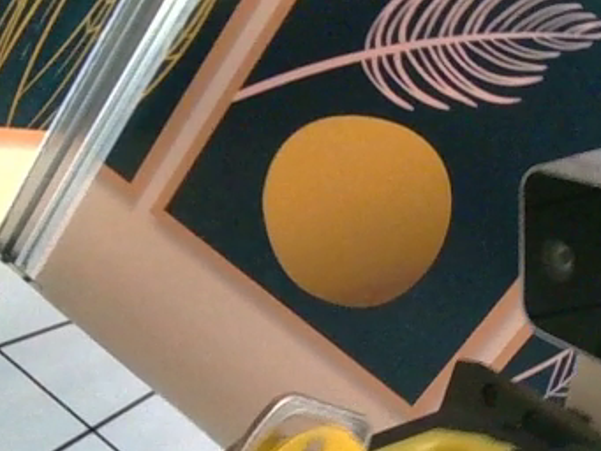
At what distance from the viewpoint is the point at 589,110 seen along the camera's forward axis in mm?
576

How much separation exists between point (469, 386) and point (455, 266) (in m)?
0.450

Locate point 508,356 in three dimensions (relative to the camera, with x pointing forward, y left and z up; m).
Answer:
(0.614, -0.190, -0.120)

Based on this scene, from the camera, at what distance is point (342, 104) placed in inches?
25.27

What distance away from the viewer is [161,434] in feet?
1.913

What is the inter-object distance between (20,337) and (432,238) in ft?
1.178

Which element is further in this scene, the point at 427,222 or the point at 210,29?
the point at 210,29

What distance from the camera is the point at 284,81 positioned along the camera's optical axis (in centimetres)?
65.7

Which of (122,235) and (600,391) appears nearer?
(600,391)

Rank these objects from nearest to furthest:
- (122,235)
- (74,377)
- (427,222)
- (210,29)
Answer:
(74,377)
(427,222)
(210,29)
(122,235)

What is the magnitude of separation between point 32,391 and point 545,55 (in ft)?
1.611

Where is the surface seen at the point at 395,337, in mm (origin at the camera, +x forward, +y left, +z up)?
(646, -90, -105)

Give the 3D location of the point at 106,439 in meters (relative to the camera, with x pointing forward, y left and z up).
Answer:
(0.540, 0.148, -0.165)

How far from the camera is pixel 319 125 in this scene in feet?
2.134

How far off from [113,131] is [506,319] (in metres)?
0.414

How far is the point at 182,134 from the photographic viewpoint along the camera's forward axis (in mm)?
693

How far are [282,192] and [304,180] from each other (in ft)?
0.079

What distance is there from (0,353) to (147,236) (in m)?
0.195

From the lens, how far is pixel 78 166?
2.328 feet

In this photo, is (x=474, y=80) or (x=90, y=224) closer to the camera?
(x=474, y=80)

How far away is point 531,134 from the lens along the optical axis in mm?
592

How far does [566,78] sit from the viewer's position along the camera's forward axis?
1.901 feet

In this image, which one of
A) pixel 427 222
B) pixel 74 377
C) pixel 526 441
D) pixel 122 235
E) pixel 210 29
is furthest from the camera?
pixel 122 235
